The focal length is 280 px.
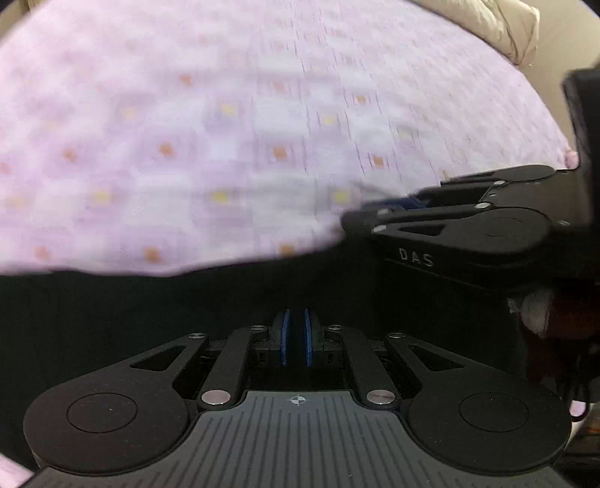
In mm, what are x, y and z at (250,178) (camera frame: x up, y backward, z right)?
(54, -199, -35)

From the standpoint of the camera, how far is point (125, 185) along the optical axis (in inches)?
6.97

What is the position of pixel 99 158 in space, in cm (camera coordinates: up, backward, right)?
(7.8, -17.7, -16.6)

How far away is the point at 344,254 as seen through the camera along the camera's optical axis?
0.19 meters

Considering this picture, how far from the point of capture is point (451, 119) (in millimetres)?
305

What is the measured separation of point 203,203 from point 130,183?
0.210 ft

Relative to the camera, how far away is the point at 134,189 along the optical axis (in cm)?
17.8

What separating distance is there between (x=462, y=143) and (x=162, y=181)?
34.3 cm

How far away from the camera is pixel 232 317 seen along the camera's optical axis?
0.16 metres

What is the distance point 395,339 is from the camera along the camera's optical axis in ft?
0.30

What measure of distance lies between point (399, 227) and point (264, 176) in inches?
4.31

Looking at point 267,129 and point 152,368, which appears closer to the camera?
point 152,368

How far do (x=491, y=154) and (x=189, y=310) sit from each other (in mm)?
419

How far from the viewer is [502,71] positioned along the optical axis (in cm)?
51.5

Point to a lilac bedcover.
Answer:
(224, 131)

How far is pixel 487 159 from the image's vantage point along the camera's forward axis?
0.30 meters

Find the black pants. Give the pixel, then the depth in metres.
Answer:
(149,300), 0.149 metres

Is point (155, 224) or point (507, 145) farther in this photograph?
point (507, 145)

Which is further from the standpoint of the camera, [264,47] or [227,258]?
[264,47]
